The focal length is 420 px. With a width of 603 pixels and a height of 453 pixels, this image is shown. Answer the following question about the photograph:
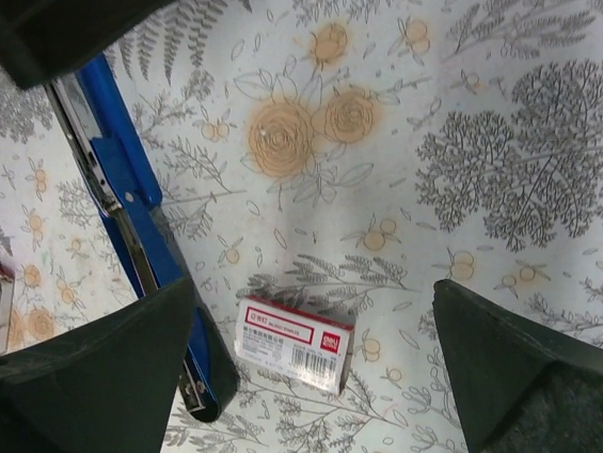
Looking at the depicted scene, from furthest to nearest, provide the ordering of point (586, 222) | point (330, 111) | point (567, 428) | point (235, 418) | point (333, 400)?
point (235, 418)
point (333, 400)
point (330, 111)
point (586, 222)
point (567, 428)

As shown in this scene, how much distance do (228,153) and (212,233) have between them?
5.1cm

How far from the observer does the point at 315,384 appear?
230 millimetres

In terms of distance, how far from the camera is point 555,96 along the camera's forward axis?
0.609 ft

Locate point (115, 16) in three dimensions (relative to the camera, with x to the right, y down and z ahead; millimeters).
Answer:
(-70, -79, 159)

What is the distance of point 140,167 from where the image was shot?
0.269m

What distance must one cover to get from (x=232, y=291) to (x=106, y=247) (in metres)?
0.104

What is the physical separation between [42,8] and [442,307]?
0.162 meters

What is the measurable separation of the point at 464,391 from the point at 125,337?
0.299ft

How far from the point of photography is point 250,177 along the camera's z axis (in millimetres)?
249

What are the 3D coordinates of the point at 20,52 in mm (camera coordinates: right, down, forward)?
(-89, -55, 136)

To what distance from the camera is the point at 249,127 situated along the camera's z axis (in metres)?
0.245

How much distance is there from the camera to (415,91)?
20.8 centimetres

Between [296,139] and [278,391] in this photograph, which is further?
[278,391]

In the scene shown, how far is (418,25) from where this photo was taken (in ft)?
0.669

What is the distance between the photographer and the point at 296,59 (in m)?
0.230

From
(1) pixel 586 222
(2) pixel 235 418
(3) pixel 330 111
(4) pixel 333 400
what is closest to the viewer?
(1) pixel 586 222

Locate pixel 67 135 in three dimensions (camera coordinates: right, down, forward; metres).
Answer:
(-0.140, -0.055, 0.255)

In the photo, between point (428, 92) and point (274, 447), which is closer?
point (428, 92)

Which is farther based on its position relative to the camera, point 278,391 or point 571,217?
point 278,391

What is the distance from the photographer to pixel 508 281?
0.663 ft

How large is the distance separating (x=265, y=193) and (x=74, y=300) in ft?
0.599

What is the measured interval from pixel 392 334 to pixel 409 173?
0.289 ft
